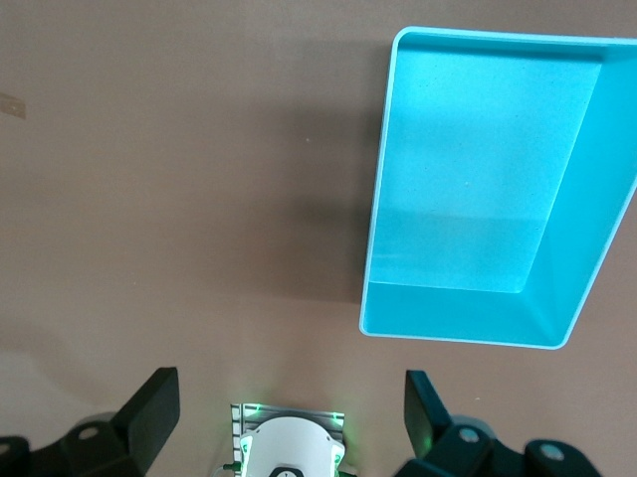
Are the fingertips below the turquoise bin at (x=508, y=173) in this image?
yes
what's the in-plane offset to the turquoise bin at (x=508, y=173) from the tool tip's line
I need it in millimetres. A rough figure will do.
236 millimeters to the right, 105 millimeters up
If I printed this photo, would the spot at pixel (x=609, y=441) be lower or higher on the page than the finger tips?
lower
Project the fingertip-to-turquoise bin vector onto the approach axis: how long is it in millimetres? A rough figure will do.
304 millimeters
